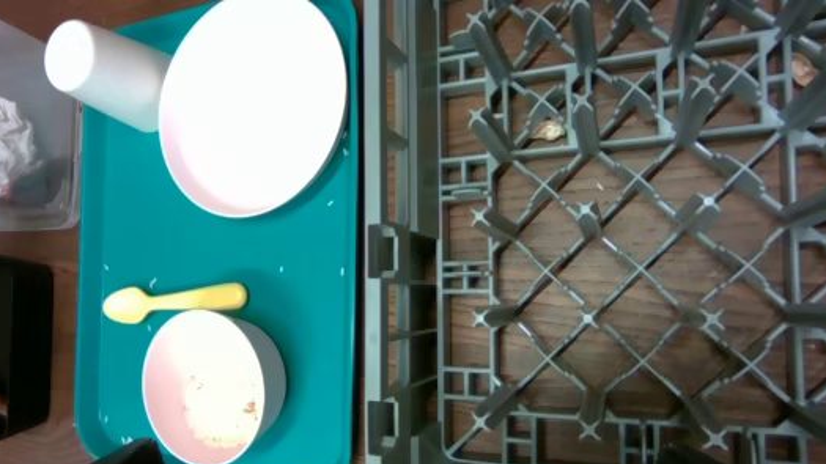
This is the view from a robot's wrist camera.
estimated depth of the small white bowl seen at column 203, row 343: 0.411 m
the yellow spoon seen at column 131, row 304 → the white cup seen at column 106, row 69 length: 0.197 m
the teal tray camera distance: 0.469 m
